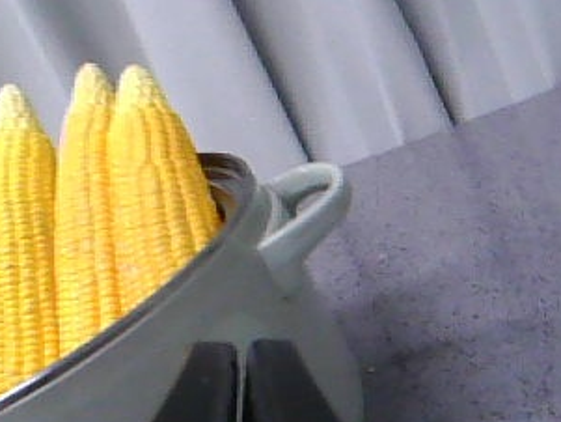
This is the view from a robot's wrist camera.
estimated 3D distance, the point at column 407, row 277 to the point at column 410, row 316	48 mm
farther from lens, the point at column 392, row 221 or the point at column 112, row 103	the point at column 392, row 221
camera-to-point at column 410, row 316 distance	513 mm
the point at column 177, row 327 depth from viewpoint	308 mm
